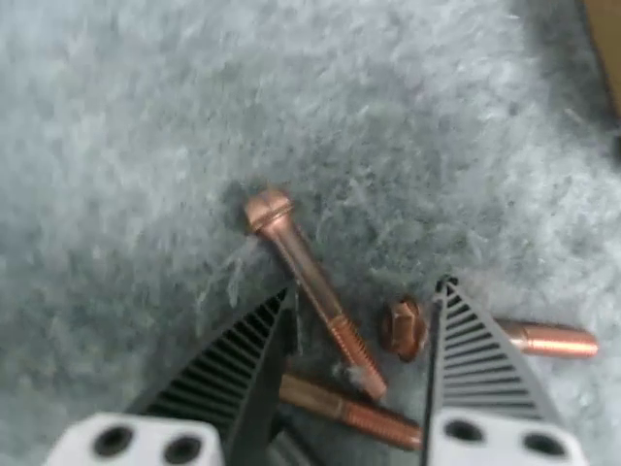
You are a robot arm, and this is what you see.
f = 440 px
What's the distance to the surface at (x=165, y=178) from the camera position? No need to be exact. 0.14 metres
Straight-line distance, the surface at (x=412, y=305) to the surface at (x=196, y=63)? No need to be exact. 0.11 metres
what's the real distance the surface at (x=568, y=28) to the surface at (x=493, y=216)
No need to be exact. 0.08 metres
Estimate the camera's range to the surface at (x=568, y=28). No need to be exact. 0.17 metres
